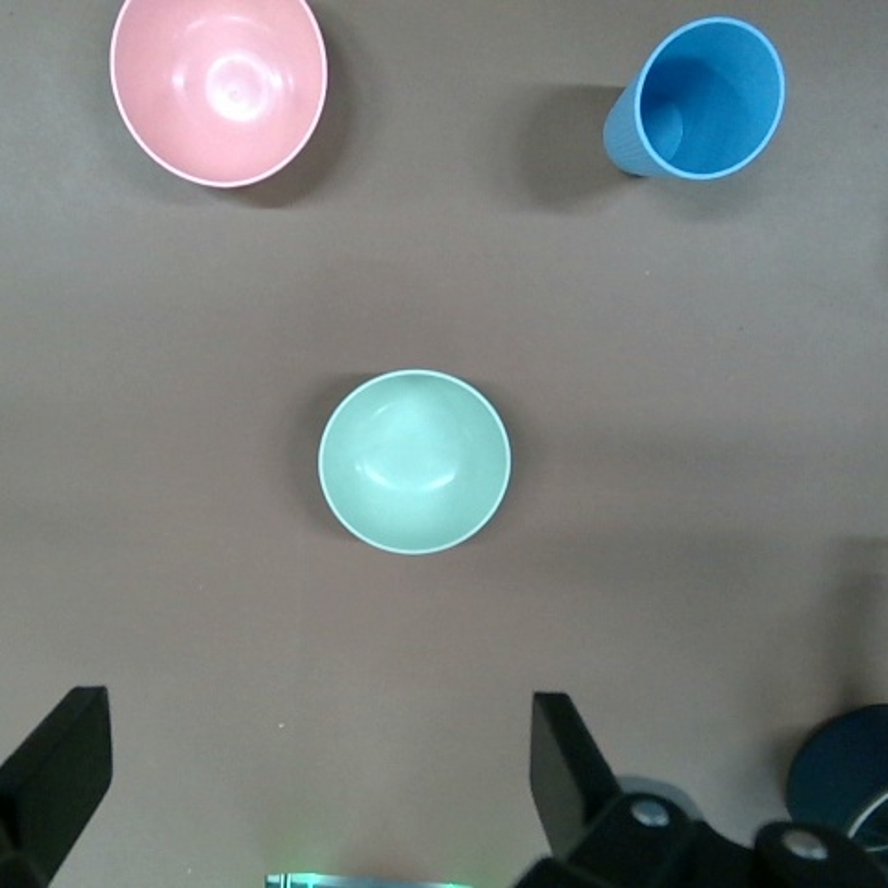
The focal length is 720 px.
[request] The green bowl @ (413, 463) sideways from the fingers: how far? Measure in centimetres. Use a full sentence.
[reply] With respect to the gripper tips, the lateral displacement of the green bowl @ (413, 463) is 4.4 centimetres to the right.
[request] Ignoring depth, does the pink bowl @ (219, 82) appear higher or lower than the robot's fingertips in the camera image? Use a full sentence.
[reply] The pink bowl @ (219, 82) is higher in the camera image.
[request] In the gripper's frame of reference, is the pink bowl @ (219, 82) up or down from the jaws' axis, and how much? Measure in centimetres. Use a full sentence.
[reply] The up/down move of the end effector in its own frame that lines it up with the pink bowl @ (219, 82) is 26.7 centimetres up.
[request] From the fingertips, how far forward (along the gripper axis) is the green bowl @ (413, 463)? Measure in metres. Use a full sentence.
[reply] Depth-wise, along the approach, the green bowl @ (413, 463) lies in front of the fingers by 0.393 metres.
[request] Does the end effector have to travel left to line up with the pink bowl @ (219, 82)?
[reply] yep
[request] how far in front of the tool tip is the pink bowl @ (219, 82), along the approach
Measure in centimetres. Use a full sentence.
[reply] Along the gripper's pointing direction, the pink bowl @ (219, 82) lies ahead of the fingertips by 35.0 centimetres.
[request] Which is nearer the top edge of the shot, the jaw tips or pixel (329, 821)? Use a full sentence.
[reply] The jaw tips are closer to the top edge than pixel (329, 821).
